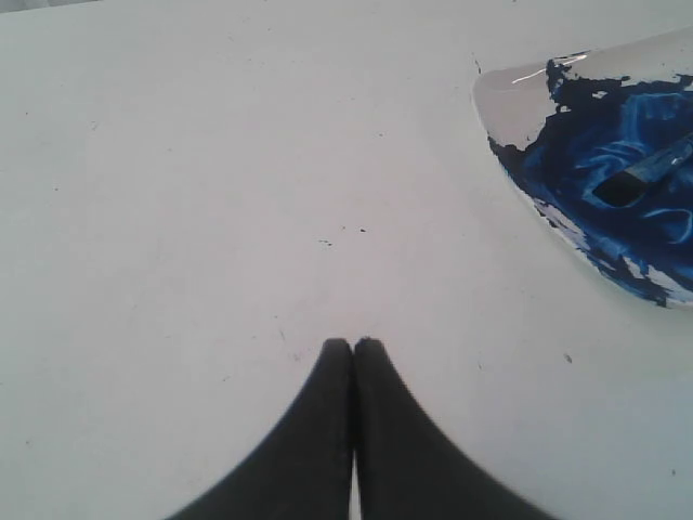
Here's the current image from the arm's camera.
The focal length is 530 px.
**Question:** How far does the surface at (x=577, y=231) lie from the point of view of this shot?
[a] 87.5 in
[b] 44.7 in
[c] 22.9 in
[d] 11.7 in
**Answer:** d

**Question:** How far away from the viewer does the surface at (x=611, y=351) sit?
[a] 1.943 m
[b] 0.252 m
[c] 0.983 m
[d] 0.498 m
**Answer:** b

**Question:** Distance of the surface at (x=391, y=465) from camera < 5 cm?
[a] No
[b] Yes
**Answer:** a

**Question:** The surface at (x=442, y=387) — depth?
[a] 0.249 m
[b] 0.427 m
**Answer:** a

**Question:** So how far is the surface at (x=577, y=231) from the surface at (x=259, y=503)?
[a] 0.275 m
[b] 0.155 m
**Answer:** a

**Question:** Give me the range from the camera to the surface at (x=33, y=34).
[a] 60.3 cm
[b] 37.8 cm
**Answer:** a

